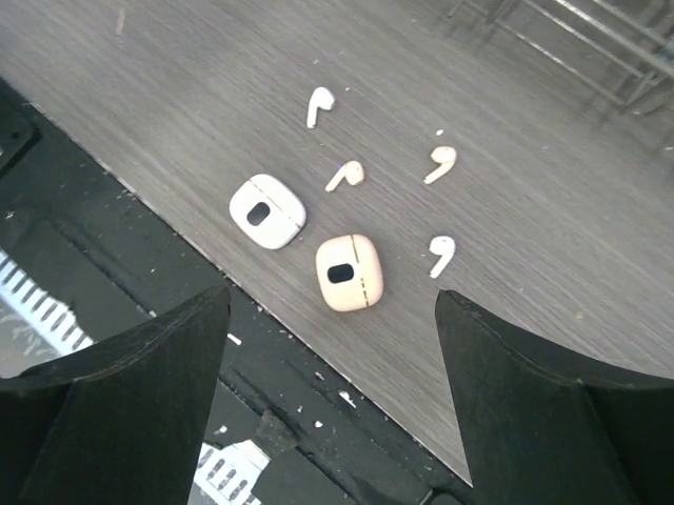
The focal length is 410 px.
**Question:** How far does the camera sit from the white charging case at column 269, row 210? I need it in centimeters. Return JSON.
**Answer:** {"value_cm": 29.1}

**Question:** Find the true width of the pink-beige charging case at column 348, row 271. I need it in centimeters. Return JSON.
**Answer:** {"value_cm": 4.5}

